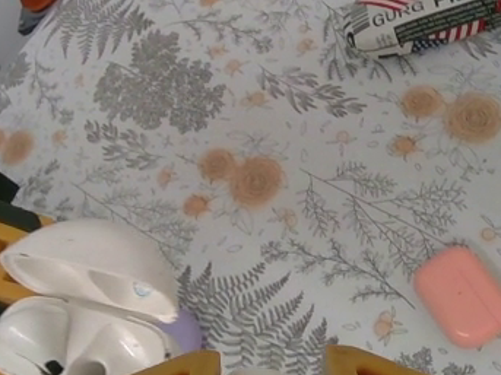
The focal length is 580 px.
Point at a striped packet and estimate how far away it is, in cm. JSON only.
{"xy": [460, 0], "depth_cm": 42.2}
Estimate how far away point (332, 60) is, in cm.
48.7
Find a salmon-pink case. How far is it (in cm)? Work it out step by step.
Location: (463, 296)
Edges: (435, 257), (493, 338)
Size in the image = sqrt((493 - 435)^2 + (338 - 257)^2) = 100 px
True size ≈ 5.8 cm
Depth = focal length * true size / size in the image = 580 * 5.8 / 100 = 33.6 cm
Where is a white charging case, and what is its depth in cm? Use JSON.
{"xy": [67, 340], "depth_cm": 13.7}
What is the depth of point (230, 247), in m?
0.453
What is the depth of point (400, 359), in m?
0.371
